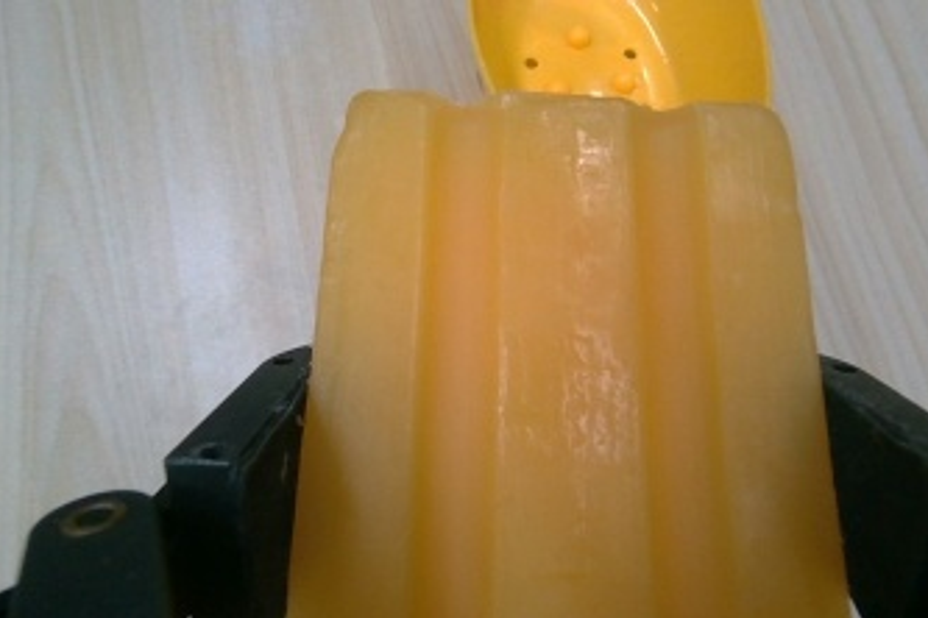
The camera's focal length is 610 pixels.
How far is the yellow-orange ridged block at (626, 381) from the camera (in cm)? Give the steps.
True size ~ 6.4 cm
Opposite edges: (313, 381), (817, 381)
Size in pixels = 817 - 313 = 504 px
Distance from the camera = focal length * true size / size in pixels = 610 * 6.4 / 504 = 7.7 cm
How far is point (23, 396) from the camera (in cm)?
18.6
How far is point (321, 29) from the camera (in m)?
0.221
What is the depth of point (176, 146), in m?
0.208
